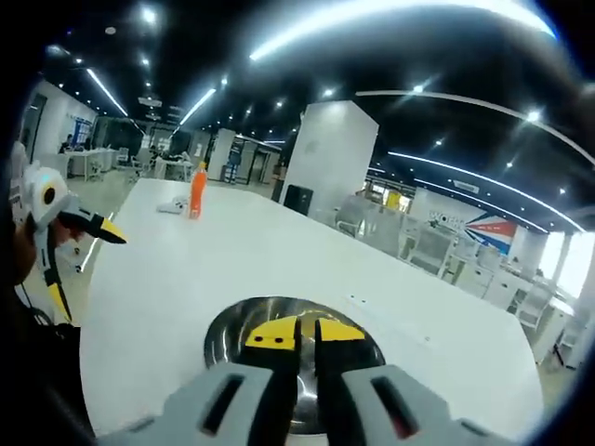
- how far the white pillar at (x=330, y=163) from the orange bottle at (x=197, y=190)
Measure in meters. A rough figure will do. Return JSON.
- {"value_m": 2.5}
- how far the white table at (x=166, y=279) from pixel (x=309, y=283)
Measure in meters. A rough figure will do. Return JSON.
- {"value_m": 0.3}
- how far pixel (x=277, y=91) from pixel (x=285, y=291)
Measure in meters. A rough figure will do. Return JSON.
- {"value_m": 4.1}
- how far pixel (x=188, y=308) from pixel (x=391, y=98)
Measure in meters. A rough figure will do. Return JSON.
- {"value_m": 3.6}
